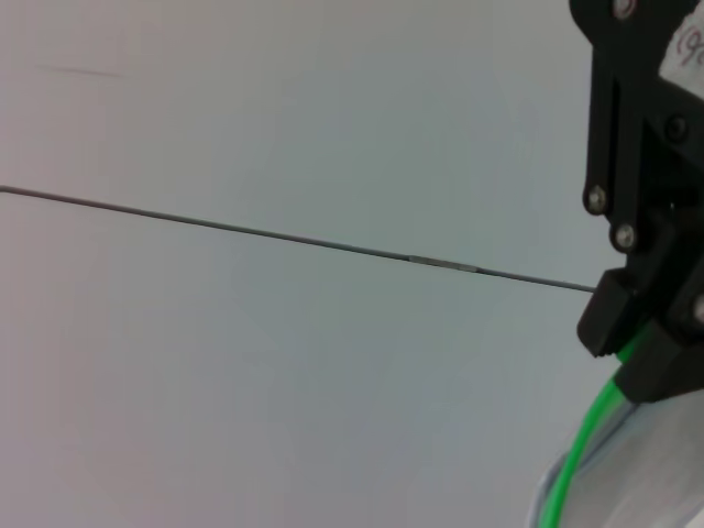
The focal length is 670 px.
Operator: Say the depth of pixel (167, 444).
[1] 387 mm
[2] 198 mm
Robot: 1
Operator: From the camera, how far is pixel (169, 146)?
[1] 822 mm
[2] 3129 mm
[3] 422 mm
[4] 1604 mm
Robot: 3
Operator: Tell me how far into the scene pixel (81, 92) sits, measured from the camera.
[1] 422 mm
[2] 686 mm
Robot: 1
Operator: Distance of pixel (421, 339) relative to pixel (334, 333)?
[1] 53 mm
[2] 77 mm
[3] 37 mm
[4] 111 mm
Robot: 1
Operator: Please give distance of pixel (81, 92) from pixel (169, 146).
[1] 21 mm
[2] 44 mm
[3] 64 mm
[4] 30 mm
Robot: 3
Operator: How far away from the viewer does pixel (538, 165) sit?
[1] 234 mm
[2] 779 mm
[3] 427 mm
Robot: 3
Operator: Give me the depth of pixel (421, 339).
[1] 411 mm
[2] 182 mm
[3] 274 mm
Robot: 1
